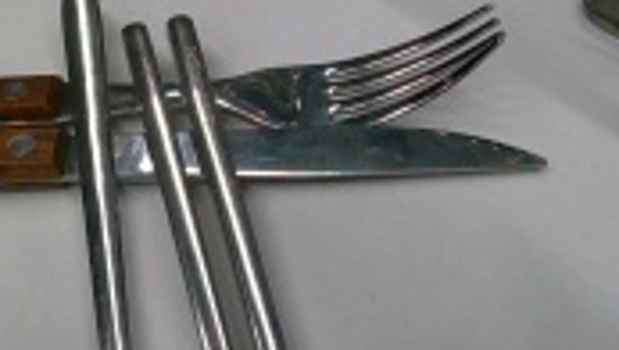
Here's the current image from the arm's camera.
Input: Checking: how far is the wood-handled fork at (391,69) from my camera right now (centimeters)? Return JSON.
Output: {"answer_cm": 19.0}
Input: please estimate depth for the metal spoon at (87,183)
Use centimeters. Return JSON.
Output: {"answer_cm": 16.5}
Input: How far is point (363,137) from where the picture was taken (centimeters)? Return JSON.
Output: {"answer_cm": 18.0}
Input: Relative to the camera, is point (41,26) farther off than point (295,201)? Return JSON.
Output: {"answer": true}
Input: Depth reading at point (334,241) (centimeters)? Return JSON.
Output: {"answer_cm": 16.6}
Input: depth from camera for point (252,273)
Use centimeters. Return JSON.
Output: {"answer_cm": 15.4}
